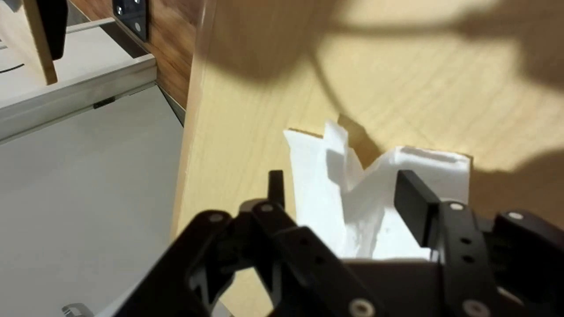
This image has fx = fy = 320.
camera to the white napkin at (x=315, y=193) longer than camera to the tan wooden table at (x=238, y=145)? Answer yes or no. No.
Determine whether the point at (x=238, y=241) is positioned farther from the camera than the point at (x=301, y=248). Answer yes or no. Yes.
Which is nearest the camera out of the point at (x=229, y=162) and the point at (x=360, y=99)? point at (x=360, y=99)
